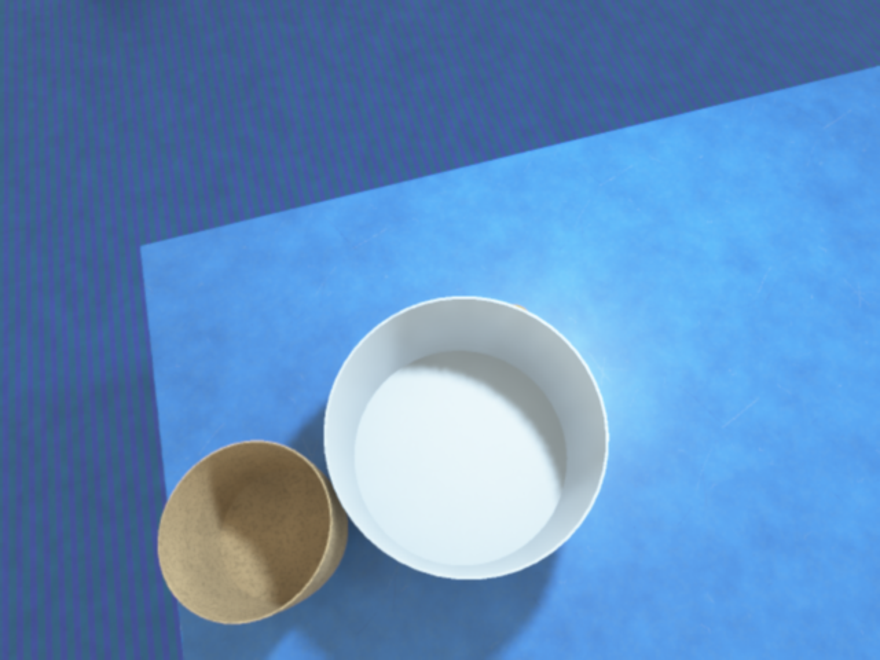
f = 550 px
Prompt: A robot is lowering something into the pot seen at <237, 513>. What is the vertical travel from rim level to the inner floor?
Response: around 12 centimetres

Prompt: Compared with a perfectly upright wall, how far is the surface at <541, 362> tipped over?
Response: around 3 degrees

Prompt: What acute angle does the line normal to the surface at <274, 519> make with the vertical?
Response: around 0 degrees

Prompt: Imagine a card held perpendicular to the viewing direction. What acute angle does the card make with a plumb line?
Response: around 67 degrees

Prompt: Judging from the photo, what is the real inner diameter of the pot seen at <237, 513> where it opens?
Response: around 14 centimetres

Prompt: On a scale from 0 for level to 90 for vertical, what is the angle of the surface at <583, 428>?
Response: around 87 degrees

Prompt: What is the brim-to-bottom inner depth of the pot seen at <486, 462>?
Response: around 13 centimetres

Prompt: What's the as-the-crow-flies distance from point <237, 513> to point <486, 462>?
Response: around 27 centimetres

